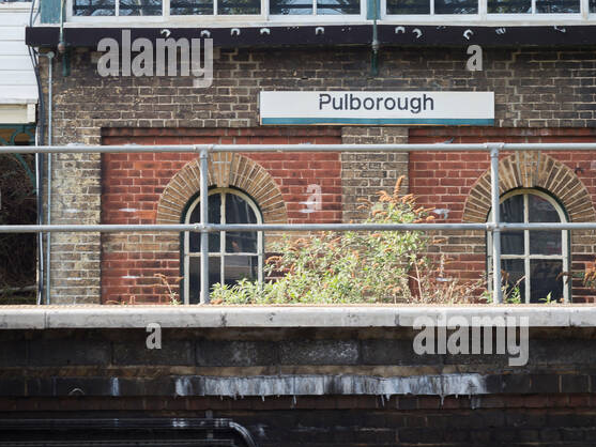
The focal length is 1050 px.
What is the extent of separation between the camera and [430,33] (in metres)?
13.6

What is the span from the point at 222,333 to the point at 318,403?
0.75 metres

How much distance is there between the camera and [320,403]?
268 inches

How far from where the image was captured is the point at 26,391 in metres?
6.55

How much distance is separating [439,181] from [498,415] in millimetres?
7051

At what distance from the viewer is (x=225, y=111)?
1352 cm

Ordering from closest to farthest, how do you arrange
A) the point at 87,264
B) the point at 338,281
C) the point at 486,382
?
the point at 486,382
the point at 338,281
the point at 87,264

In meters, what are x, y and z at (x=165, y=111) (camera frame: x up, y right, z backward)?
(1.44, -1.71, -13.50)

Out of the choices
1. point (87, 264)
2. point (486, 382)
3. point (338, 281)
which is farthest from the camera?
point (87, 264)

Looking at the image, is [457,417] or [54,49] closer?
[457,417]

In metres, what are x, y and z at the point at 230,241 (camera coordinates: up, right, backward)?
(-0.23, -0.87, -13.71)

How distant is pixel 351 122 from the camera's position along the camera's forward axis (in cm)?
1362

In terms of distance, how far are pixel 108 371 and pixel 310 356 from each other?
4.16 feet

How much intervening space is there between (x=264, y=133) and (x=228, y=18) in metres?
1.62

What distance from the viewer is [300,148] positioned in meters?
7.23

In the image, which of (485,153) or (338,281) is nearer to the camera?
(338,281)

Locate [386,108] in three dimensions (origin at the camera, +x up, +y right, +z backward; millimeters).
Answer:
(1476, 1126, -13642)

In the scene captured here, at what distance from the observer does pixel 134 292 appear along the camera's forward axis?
1326cm

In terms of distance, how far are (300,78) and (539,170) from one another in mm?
3219

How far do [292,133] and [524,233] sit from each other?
3.12m

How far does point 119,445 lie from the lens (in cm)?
660

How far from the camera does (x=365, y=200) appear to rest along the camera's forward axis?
44.6ft

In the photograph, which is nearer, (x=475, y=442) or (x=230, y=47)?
(x=475, y=442)
